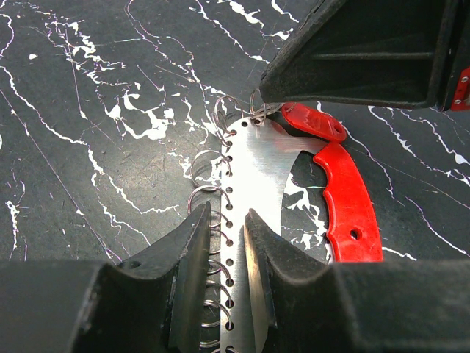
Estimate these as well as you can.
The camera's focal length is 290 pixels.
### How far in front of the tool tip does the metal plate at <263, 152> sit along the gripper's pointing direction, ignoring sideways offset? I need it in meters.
0.044 meters

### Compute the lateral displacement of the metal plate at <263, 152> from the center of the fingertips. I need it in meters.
0.022 meters to the right

